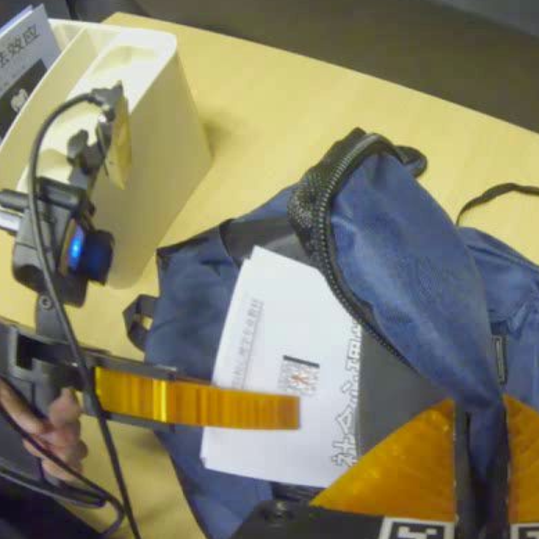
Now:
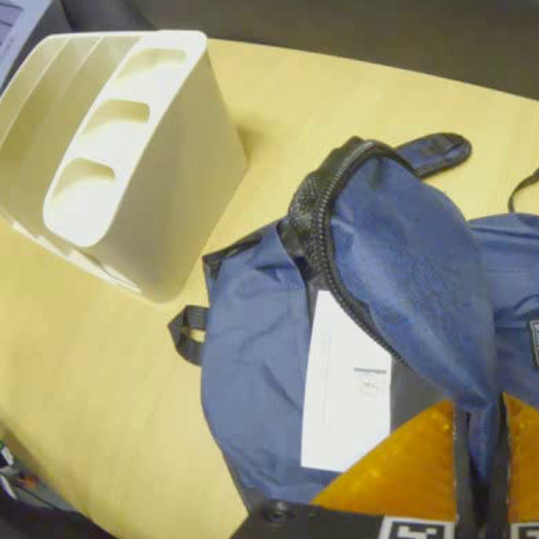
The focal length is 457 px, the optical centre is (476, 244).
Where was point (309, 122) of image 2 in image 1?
[276, 123]
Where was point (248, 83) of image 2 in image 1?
[219, 81]
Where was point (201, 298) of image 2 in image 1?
[153, 288]
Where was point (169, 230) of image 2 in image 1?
[131, 220]
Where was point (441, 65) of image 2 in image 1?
[410, 77]
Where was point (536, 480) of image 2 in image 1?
on the gripper
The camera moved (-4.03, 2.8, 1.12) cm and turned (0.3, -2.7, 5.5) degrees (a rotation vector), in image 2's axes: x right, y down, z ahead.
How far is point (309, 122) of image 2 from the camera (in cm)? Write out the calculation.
In image 1: (276, 123)
Lens distortion: too large to triangulate
Depth ≈ 54.8 cm
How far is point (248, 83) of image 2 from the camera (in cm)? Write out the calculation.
In image 1: (219, 81)
Lens distortion: too large to triangulate
Depth ≈ 58.3 cm
